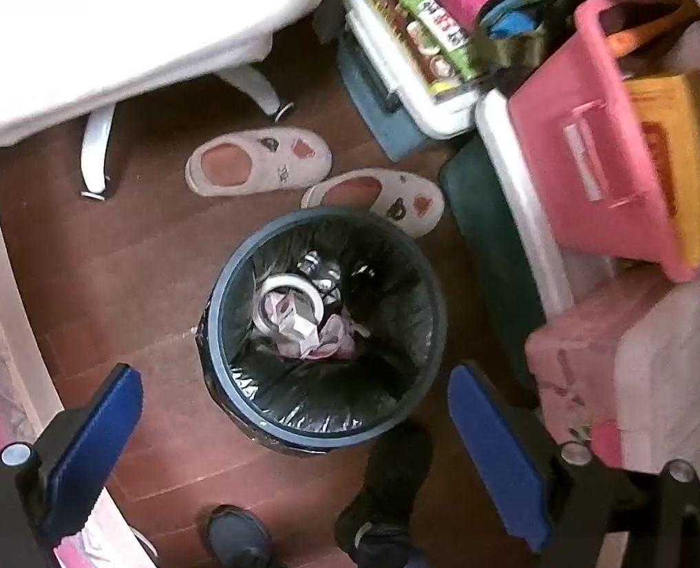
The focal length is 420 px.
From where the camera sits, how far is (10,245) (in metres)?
0.643

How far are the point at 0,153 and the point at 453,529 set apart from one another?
4.218ft

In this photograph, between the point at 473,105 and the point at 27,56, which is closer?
the point at 27,56

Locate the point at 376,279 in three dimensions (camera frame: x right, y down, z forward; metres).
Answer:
(0.036, -0.006, 0.573)

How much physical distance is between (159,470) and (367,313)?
1.663 feet

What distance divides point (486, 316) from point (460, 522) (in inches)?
18.48

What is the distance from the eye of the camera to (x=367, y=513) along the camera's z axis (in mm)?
733

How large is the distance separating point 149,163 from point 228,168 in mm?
164

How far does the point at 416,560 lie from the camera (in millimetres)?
615

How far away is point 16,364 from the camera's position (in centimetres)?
43.3

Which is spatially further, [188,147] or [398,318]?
[188,147]

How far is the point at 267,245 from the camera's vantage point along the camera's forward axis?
47.7 centimetres

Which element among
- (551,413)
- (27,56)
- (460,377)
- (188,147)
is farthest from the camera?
(188,147)

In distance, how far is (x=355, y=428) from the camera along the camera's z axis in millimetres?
479

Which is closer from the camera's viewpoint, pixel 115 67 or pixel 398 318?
pixel 115 67

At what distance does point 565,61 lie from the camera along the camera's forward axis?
0.328m

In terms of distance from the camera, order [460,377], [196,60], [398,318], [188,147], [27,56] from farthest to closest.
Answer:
[188,147], [398,318], [196,60], [27,56], [460,377]

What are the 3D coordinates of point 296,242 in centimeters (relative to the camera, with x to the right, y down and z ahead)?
(-6.7, -5.2, 52.7)

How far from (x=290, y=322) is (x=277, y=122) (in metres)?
0.404

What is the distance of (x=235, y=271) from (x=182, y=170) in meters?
0.381

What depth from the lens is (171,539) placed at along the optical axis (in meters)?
0.699

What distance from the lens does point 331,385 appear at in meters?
0.520

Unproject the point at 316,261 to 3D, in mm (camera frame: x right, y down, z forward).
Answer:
(-48, -32, 615)
